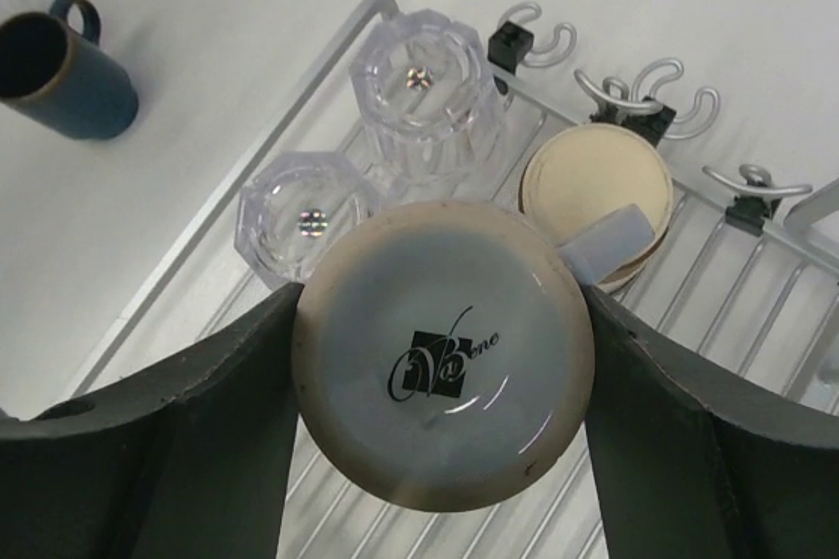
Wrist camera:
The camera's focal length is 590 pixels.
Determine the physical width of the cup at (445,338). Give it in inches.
2.5 inches

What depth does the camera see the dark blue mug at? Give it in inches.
15.5 inches

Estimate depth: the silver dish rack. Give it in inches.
14.0 inches

